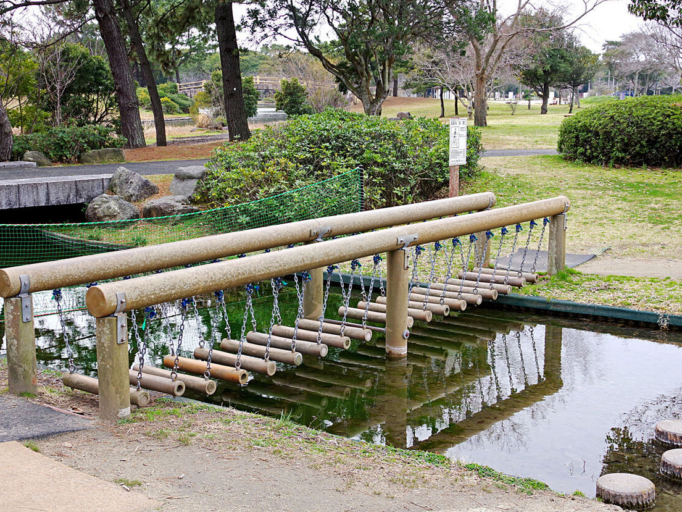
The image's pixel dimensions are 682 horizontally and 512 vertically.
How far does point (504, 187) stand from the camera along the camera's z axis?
14.4m

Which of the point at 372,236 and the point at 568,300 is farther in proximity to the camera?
the point at 568,300

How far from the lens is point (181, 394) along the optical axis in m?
4.75

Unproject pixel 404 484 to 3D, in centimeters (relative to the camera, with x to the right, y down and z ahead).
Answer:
(30, 108, 353)

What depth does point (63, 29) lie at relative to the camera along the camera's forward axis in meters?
30.4

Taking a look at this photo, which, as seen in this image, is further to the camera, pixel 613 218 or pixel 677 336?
pixel 613 218

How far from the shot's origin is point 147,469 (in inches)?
138

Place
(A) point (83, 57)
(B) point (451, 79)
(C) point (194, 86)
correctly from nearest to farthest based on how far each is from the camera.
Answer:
(A) point (83, 57) < (B) point (451, 79) < (C) point (194, 86)

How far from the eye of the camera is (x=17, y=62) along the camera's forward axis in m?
24.9

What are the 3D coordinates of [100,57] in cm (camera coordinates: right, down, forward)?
(-880, -724, 2767)

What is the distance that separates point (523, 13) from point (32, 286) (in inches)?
1233

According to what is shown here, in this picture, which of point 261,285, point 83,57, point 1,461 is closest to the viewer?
point 1,461

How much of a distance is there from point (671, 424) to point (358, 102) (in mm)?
40436

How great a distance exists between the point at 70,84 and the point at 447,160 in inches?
738

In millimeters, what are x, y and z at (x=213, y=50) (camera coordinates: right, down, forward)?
(-6488, -10457, 38603)

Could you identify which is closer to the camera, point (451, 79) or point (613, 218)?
point (613, 218)

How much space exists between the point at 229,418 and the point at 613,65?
70951 mm

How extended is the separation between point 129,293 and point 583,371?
12.8 feet

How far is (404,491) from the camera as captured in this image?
344 centimetres

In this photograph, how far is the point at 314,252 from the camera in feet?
17.7

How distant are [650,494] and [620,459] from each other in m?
0.65

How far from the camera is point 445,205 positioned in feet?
24.5

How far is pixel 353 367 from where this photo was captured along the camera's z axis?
6455 millimetres
